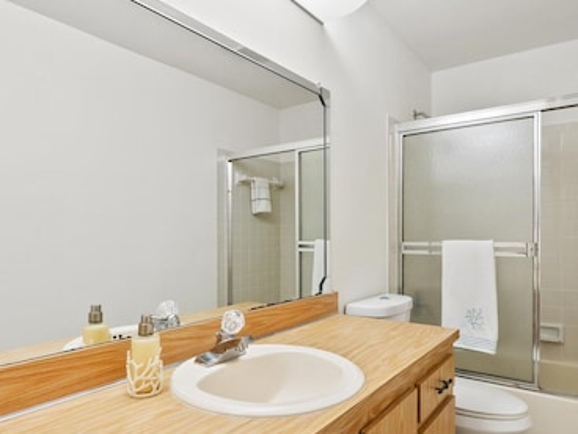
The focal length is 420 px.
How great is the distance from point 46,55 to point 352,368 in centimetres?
99

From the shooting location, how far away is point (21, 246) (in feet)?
2.86

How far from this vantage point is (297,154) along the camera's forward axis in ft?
5.46

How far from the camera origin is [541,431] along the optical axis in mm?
1960

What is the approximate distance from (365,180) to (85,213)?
59.2 inches

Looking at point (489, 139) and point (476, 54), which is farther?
point (476, 54)

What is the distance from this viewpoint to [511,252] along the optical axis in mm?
2215

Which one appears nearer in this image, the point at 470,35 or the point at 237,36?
the point at 237,36

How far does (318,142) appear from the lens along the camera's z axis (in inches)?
70.4

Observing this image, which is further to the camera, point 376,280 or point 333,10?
point 376,280

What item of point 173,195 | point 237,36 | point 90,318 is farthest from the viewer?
point 237,36

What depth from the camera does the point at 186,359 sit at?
115cm

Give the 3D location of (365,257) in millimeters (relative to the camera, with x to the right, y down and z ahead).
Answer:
(396, 210, 2179)

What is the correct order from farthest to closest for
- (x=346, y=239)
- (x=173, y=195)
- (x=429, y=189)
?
1. (x=429, y=189)
2. (x=346, y=239)
3. (x=173, y=195)

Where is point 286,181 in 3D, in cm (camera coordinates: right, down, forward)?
(-1, -13, 161)

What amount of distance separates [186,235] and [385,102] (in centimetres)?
163

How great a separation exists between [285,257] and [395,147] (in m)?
1.27

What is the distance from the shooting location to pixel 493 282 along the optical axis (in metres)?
2.18

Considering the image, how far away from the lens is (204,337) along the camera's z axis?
1.21 m

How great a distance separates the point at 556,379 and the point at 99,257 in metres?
2.70

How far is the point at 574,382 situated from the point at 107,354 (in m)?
2.66

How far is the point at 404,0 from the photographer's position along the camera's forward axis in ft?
7.27

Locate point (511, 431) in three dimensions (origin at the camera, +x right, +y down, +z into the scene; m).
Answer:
(0.86, 0.83, 1.58)
